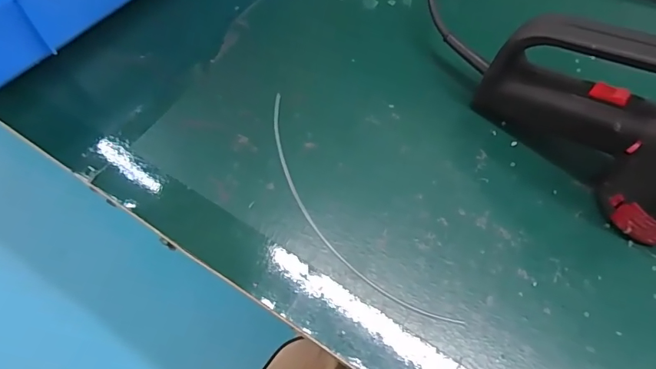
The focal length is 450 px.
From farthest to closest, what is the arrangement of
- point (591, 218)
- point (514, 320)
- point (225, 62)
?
point (225, 62) > point (591, 218) > point (514, 320)

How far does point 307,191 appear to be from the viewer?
1.077 feet

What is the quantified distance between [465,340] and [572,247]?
10.7cm

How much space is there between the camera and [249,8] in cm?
39.9

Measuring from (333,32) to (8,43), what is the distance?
24.5 cm

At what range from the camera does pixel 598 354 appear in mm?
289

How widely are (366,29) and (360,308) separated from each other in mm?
239

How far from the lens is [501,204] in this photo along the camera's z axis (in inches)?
13.06

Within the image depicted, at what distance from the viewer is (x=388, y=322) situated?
294mm

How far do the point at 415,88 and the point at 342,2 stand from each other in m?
0.109

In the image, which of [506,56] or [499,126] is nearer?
[506,56]

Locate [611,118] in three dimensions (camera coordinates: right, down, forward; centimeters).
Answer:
(18.2, -4.3, 28.9)

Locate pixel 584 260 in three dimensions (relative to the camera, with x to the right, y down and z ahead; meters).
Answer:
(0.181, 0.054, 0.318)

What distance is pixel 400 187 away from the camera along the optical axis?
335 millimetres

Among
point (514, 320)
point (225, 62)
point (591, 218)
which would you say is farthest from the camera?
point (225, 62)

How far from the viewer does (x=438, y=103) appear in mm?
368

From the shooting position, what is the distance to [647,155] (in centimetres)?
28.5

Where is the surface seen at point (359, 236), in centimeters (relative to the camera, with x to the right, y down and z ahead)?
(2.2, 3.7, 31.8)

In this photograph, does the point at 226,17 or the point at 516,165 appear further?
the point at 226,17

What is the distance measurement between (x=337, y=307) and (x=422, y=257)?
6.9cm

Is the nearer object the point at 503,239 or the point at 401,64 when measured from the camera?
the point at 503,239

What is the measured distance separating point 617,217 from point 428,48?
196 mm

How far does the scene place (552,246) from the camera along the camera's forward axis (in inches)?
12.66
